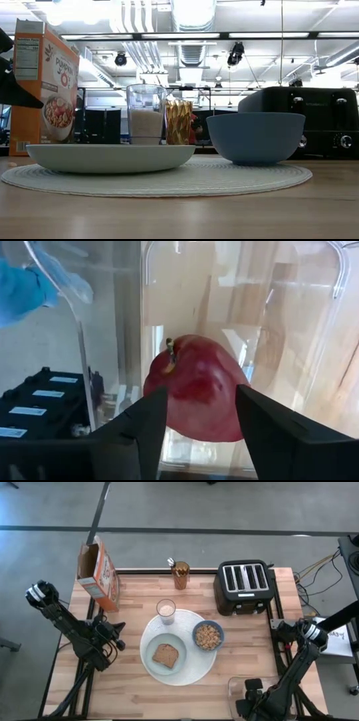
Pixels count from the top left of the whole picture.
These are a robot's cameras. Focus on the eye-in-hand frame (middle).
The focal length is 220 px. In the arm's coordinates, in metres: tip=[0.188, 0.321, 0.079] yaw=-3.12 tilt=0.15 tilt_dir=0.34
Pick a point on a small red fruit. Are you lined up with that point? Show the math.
Small red fruit: at (197, 400)
Where the gripper would land: (209, 381)
Offset right in the image ≈ -0.006 m
Offset up in the image ≈ -0.012 m
Image right, in the arm's axes = (cos(yaw), sin(yaw)) = (cos(-3.12), sin(-3.12)) = (-1.000, -0.022)
Image up, in the arm's axes = (-sin(yaw), cos(yaw)) = (0.022, -1.000)
Move = offset right * image right + offset up * image up = -0.006 * (-1.000, -0.022) + (-0.012) * (0.022, -1.000) = (0.006, 0.012) m
New position = tip + move = (0.188, 0.321) + (0.006, 0.012) = (0.194, 0.333) m
Length of the move = sqrt(0.006^2 + 0.012^2) = 0.013 m
Lined up (within 0.02 m)? 0.013 < 0.02, so yes
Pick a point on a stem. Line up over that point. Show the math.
Stem: at (169, 350)
Where the gripper would land: (209, 381)
Offset right in the image ≈ -0.028 m
Offset up in the image ≈ 0.011 m
Image right, in the arm's axes = (cos(yaw), sin(yaw)) = (cos(-3.12), sin(-3.12)) = (-1.000, -0.022)
Image up, in the arm's axes = (-sin(yaw), cos(yaw)) = (0.022, -1.000)
Move = offset right * image right + offset up * image up = -0.028 * (-1.000, -0.022) + 0.011 * (0.022, -1.000) = (0.028, -0.010) m
New position = tip + move = (0.188, 0.321) + (0.028, -0.010) = (0.216, 0.311) m
Length of the move = sqrt(0.028^2 + (-0.010)^2) = 0.030 m
Lined up before the move (within 0.02 m)? 0.030 >= 0.02, so no
